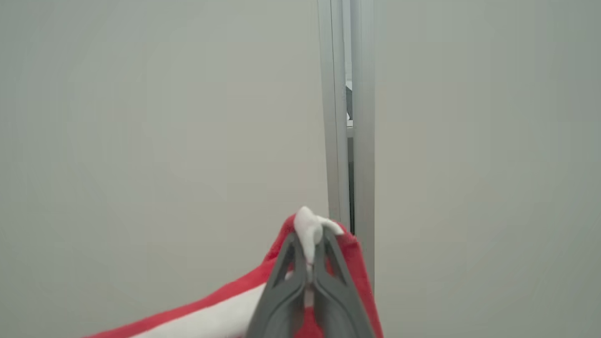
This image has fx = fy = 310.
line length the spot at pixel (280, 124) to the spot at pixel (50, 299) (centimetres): 60.1
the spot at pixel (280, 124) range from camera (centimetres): 54.0
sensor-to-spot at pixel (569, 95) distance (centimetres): 42.3
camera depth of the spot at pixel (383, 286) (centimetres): 52.7
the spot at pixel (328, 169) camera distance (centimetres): 52.7
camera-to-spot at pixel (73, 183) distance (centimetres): 55.7
